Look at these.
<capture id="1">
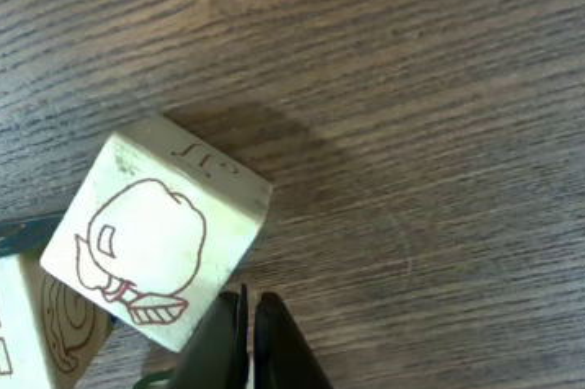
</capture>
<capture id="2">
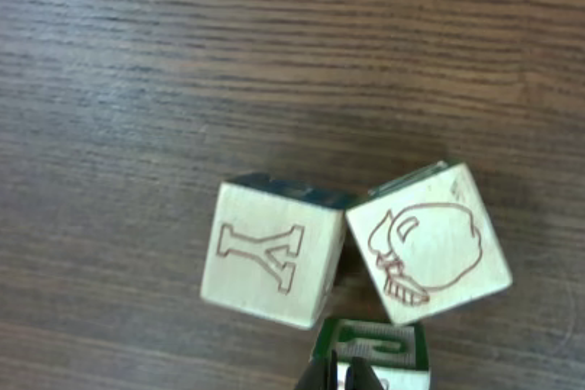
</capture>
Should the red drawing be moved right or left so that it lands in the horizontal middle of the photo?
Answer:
left
